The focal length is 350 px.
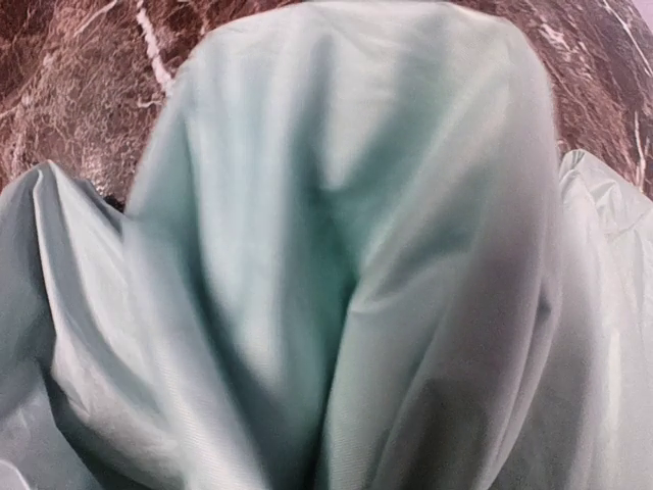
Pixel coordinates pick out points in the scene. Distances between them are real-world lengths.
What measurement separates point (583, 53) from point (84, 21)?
0.332 metres

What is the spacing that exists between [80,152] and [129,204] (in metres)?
0.046

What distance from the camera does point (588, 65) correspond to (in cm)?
18.0

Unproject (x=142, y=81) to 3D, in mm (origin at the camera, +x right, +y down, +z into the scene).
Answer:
(-80, -75, 135)

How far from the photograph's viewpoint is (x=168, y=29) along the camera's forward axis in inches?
5.53

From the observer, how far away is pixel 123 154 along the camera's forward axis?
0.423 ft

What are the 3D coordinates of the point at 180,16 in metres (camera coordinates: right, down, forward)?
(-0.070, -0.116, 0.142)

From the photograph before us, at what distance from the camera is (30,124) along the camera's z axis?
0.124 metres

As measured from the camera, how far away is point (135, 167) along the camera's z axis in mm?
129

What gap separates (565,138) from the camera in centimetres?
16.2

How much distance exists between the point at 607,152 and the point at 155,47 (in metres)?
0.271

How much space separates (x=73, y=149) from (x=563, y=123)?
260 millimetres

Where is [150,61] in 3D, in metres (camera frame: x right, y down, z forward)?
(-0.079, -0.087, 0.137)

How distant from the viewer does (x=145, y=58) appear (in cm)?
13.7

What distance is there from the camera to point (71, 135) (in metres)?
0.127

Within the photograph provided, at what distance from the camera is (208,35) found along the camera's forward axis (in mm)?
142

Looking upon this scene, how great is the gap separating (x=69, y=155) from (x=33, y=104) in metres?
0.045
